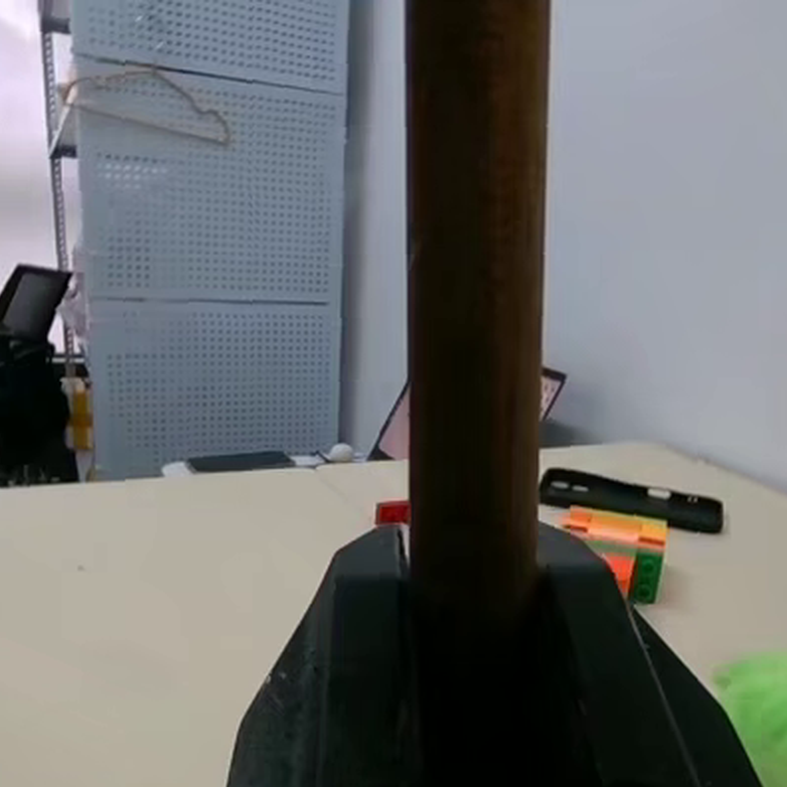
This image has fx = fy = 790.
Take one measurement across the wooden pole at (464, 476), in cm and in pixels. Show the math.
True size ≈ 1.2 cm
Edges: (410, 476), (537, 476)
Apparent size = 537 - 410 = 127 px
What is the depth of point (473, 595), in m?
0.07
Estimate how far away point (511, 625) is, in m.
0.07
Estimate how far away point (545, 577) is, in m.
0.08
